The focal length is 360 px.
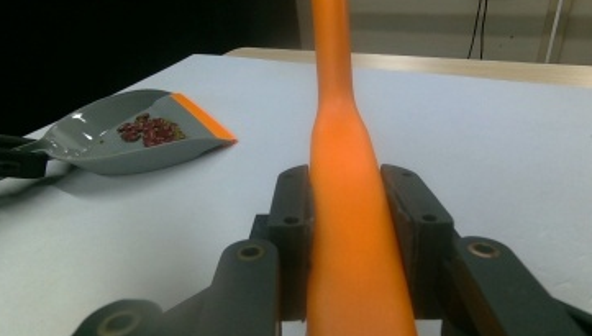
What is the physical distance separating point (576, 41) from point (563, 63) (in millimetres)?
76

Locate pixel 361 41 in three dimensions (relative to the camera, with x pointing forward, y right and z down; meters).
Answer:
(1.540, 0.287, -0.548)

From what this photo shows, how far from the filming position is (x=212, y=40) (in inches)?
47.56

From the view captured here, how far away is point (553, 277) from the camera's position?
0.547 ft

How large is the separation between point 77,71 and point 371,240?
104.1 centimetres

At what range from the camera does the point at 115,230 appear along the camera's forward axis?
0.872 feet

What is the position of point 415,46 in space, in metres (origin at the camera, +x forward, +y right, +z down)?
(1.417, 0.484, -0.489)

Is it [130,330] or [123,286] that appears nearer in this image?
[130,330]

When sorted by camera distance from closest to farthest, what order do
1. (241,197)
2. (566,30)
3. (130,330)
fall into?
(130,330), (241,197), (566,30)

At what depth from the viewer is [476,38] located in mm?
1273

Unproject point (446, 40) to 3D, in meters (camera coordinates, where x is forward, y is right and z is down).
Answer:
(1.339, 0.579, -0.490)

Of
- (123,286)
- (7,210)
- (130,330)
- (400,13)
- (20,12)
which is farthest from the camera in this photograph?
(400,13)

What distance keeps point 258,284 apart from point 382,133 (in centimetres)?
26.0

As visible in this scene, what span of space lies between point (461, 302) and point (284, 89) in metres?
0.38

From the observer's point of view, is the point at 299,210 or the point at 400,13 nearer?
the point at 299,210

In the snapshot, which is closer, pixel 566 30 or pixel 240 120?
pixel 240 120

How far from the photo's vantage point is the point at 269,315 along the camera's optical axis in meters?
0.05

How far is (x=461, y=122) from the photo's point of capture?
0.964ft

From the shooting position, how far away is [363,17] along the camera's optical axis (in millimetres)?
1478

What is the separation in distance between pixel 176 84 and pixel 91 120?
131mm

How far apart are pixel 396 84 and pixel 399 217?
0.32 m

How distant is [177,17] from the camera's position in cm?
111.2

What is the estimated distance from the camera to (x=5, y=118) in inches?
32.49
